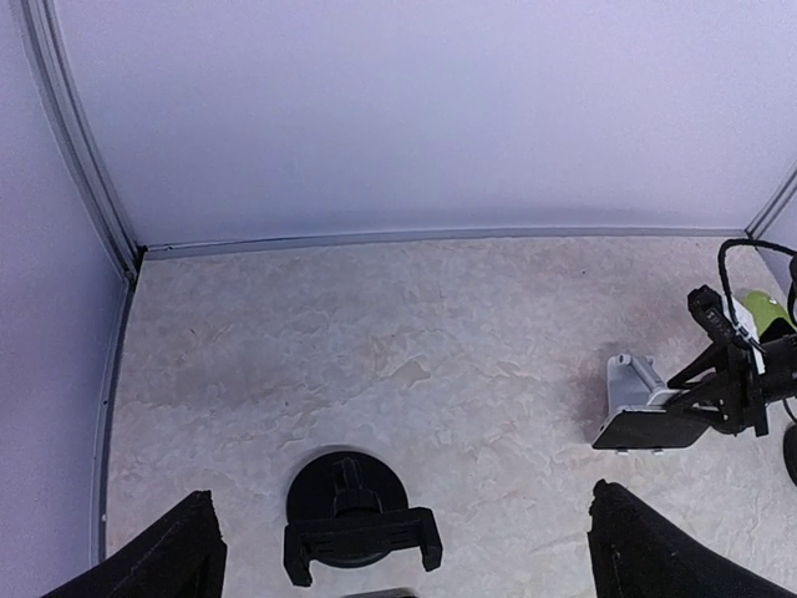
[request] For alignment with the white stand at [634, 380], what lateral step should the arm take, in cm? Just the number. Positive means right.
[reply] +25.3
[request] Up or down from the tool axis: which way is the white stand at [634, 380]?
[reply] down
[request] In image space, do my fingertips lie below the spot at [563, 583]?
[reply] no
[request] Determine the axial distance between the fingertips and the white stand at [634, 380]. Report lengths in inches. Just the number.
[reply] 11.0
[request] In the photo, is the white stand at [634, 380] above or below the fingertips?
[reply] above
